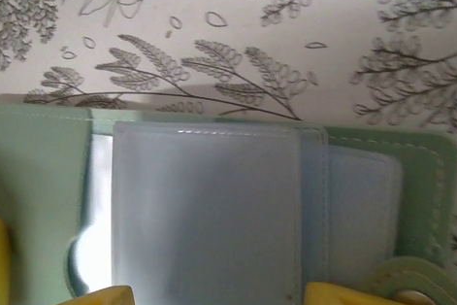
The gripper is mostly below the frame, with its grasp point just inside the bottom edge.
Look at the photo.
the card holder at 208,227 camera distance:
0.10 m
